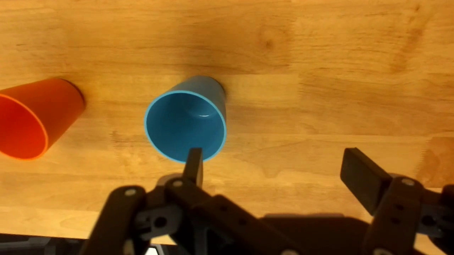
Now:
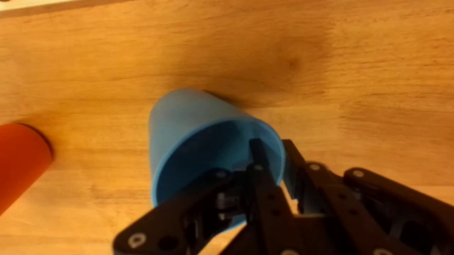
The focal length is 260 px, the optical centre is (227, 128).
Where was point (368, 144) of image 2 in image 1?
[317, 103]
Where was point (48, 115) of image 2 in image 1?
[84, 74]
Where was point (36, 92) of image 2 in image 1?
[76, 55]
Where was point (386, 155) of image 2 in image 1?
[329, 112]
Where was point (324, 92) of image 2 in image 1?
[288, 65]
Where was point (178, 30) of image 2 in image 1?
[190, 15]
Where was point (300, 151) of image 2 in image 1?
[271, 107]
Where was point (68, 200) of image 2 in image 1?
[92, 143]
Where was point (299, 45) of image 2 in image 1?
[273, 31]
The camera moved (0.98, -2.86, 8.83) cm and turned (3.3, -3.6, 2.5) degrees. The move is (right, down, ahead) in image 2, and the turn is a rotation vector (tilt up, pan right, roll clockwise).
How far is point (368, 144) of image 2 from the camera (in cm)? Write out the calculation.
In image 1: (317, 103)
Lens distortion: small
Without the rotation = (317, 103) rotated by (-3.3, 3.6, -2.5) degrees = (334, 113)
Disparity in x = 334 - 368 = -34 px
Pixels from centre = 334 - 227 = 107 px
Depth = (focal length * move right - pixels from centre * move ahead) / disparity = (260 * 0.98 - 107 * 8.83) / (-34) = (254.8 - 944.81) / (-34) = -690.01 / (-34) = 20.3 cm
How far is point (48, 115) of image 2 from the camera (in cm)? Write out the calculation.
In image 1: (84, 74)
Lens distortion: small
Without the rotation = (84, 74) rotated by (-3.3, 3.6, -2.5) degrees = (104, 97)
Disparity in x = 104 - 48 = 56 px
Pixels from centre = 104 - 227 = -123 px
Depth = (focal length * move right - pixels from centre * move ahead) / disparity = (260 * 0.98 - (-123) * 8.83) / 56 = (254.8 - (-1086.09)) / 56 = 1340.89 / 56 = 23.9 cm
